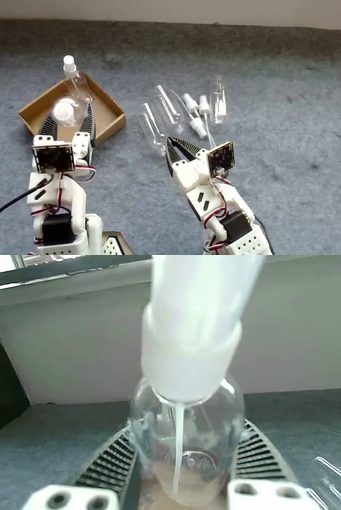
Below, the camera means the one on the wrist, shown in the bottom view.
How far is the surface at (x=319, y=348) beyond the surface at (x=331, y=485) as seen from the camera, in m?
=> 0.153 meters
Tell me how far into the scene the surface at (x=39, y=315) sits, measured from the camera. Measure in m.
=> 0.482 meters
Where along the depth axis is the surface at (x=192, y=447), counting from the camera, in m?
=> 0.103 meters
